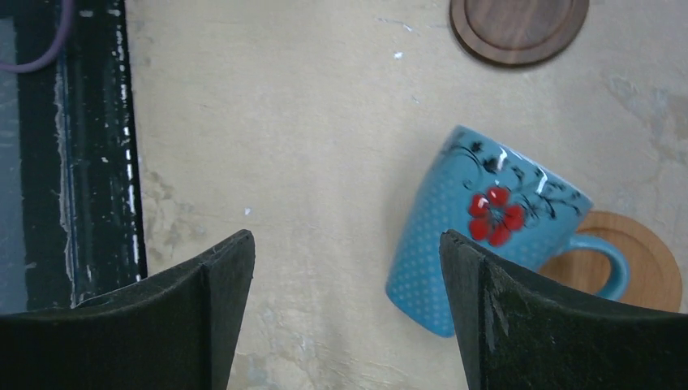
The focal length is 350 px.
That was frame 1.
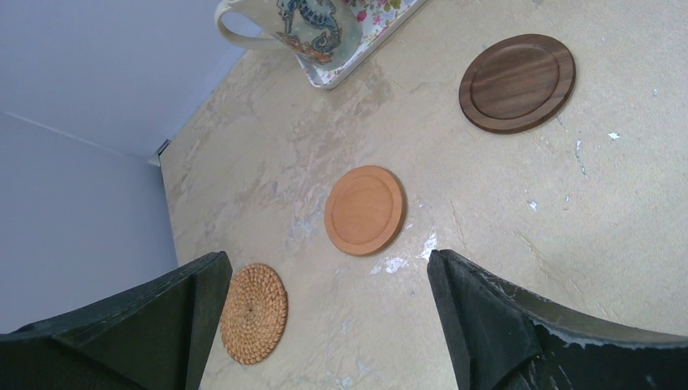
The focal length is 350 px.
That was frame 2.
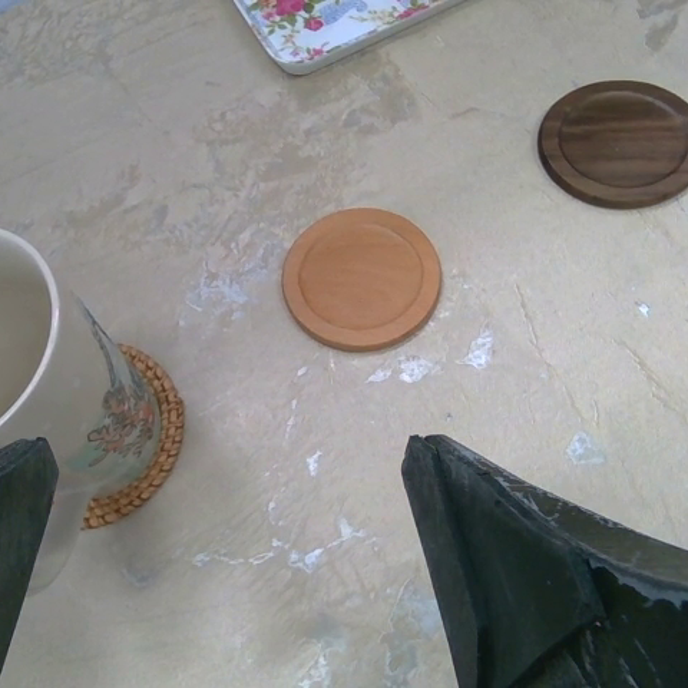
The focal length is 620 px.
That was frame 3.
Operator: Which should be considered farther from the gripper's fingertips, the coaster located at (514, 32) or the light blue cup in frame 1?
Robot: coaster
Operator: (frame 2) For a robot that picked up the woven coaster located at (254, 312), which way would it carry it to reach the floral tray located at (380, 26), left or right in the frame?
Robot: right
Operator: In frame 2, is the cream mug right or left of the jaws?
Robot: left
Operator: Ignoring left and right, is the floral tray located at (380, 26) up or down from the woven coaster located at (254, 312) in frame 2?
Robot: up
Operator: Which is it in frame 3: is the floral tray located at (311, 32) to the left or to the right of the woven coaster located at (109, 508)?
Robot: right
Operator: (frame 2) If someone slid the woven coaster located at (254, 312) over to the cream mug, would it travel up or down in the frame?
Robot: up
